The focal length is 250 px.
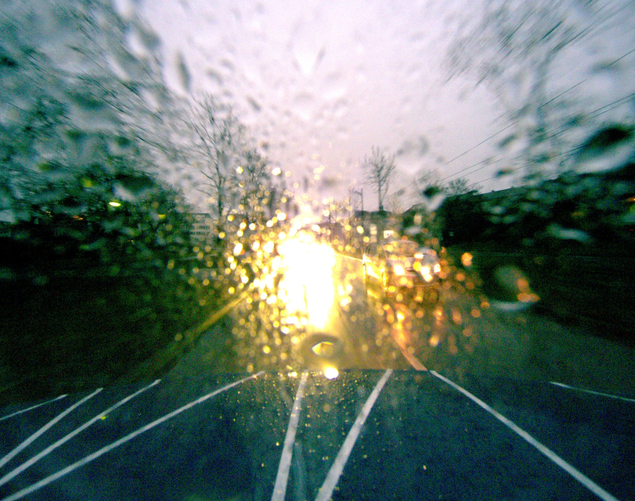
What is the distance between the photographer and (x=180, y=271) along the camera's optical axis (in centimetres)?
1445

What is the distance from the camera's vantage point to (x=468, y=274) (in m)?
11.1

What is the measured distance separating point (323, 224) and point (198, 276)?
161 ft

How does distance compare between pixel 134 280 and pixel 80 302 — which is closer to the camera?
pixel 80 302

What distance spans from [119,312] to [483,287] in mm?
9849

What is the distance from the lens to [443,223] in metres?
47.6

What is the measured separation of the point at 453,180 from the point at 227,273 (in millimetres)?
47132

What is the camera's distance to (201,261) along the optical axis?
21365mm

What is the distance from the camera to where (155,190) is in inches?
891

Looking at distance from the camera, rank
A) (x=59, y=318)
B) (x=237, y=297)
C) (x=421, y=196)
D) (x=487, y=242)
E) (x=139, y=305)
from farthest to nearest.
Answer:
(x=487, y=242) → (x=421, y=196) → (x=237, y=297) → (x=139, y=305) → (x=59, y=318)

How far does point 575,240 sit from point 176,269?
35885 millimetres

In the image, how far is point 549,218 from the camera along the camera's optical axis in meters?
31.4

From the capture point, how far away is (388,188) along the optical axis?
19885mm

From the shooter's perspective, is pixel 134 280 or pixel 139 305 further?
pixel 134 280

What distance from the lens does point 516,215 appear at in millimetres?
38283

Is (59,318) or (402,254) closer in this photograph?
(59,318)

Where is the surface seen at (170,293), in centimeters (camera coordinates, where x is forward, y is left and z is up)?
(765, 470, -137)

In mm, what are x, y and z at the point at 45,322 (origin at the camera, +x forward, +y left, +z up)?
(4626, 5345, -1404)

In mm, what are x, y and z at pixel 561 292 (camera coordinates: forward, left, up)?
(7064, -6608, -1129)

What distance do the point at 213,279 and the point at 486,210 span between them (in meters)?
45.8

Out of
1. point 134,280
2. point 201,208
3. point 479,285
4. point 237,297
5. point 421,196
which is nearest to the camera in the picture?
point 237,297

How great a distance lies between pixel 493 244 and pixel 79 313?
42227 mm

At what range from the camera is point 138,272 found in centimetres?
1368
